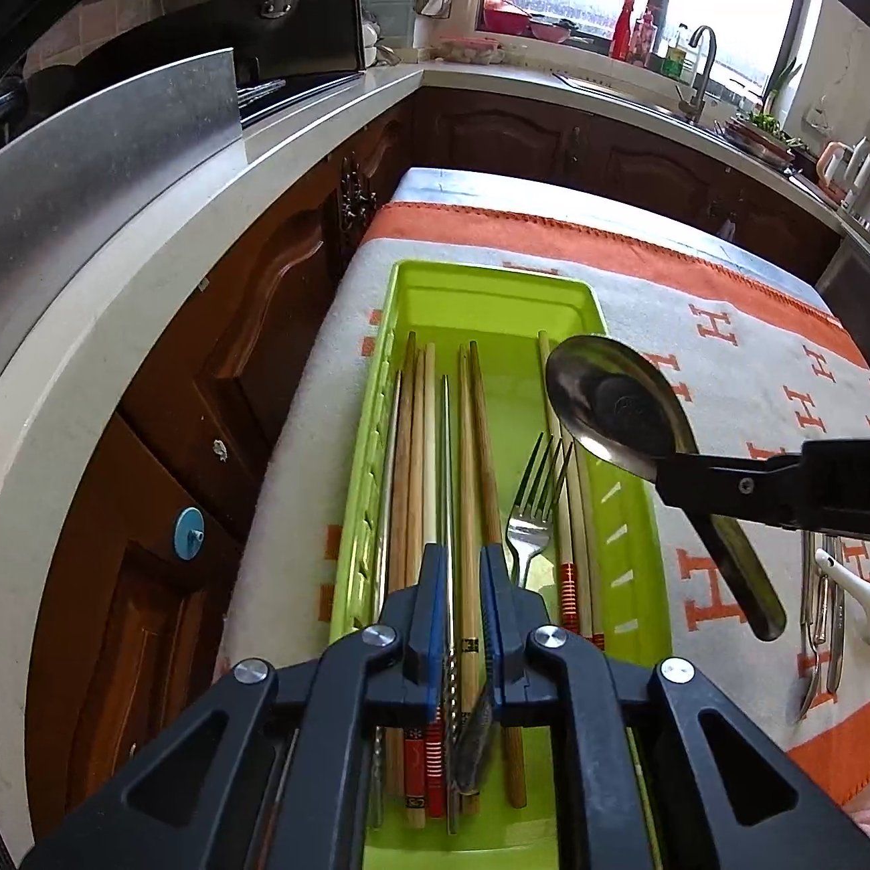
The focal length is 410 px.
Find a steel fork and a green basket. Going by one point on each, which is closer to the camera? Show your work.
Steel fork: pixel (529, 524), depth ≈ 18.4 cm
Green basket: pixel (499, 309), depth ≈ 24.0 cm
Depths: 18.4 < 24.0
Closer: steel fork
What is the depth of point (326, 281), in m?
0.432
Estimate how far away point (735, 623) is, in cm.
17.0
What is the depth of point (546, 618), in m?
0.088
